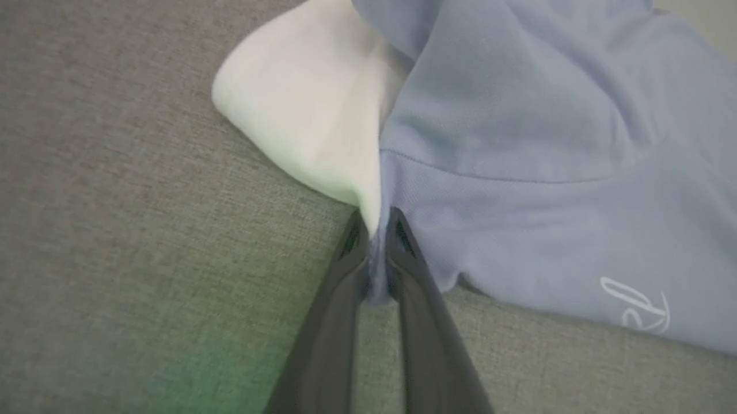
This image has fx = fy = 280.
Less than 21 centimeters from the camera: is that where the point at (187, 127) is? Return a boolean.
true
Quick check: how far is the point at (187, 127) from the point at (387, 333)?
That's roughly 9.7 centimeters.
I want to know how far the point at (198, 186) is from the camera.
Estimated at 9.1 centimeters.
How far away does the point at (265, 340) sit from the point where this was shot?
It's roughly 8.6 centimeters from the lens.
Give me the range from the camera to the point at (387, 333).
About 9.4 centimeters.
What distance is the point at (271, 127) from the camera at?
It's about 9.8 centimeters away.
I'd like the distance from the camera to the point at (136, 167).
The depth is 8.8 centimeters.
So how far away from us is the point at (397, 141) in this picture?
The depth is 10.3 centimeters.
